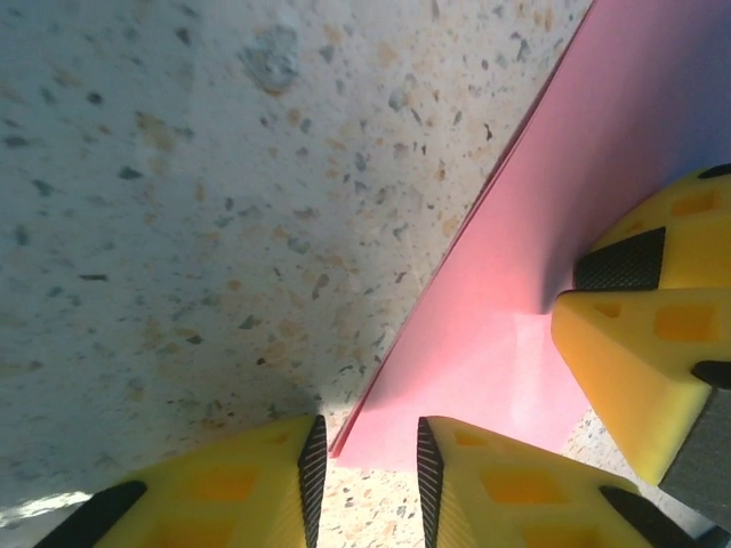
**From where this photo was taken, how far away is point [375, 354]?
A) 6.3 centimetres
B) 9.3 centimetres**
B

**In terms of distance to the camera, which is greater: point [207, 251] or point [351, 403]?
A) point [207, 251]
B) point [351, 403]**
B

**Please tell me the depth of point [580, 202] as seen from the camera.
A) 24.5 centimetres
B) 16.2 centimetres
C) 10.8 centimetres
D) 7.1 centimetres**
C

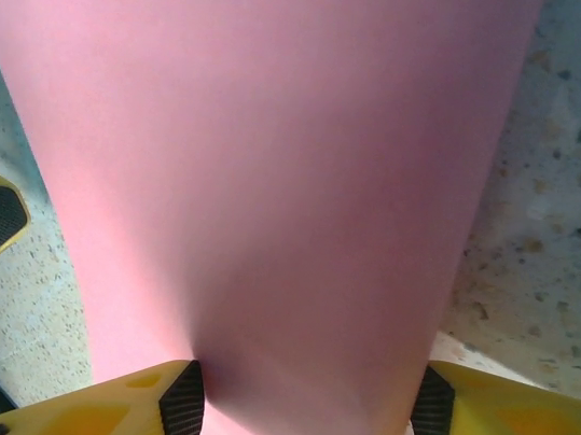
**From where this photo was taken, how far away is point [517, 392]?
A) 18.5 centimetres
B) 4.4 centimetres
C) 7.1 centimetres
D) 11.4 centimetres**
C

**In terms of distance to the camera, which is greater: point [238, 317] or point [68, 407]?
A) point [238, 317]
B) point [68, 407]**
A

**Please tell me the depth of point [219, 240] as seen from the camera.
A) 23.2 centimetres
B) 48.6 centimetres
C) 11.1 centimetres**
C

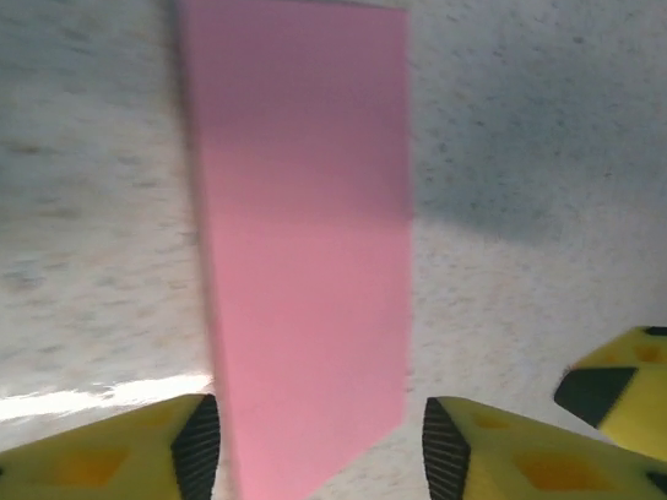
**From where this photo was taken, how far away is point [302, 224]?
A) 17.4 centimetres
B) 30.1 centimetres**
A

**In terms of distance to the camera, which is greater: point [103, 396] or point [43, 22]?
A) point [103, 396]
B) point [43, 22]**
A

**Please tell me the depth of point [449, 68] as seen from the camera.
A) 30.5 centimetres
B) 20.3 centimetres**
B

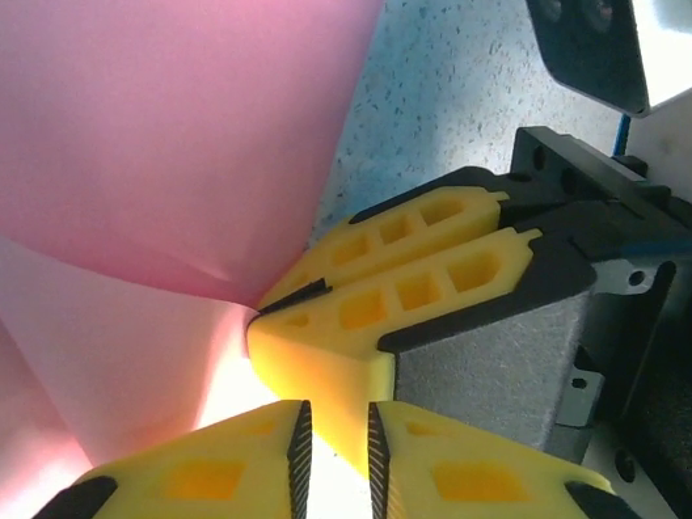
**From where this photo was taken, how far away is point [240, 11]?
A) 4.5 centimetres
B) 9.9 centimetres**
B

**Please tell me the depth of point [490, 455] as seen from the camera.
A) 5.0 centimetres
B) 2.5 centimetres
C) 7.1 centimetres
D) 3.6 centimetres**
C

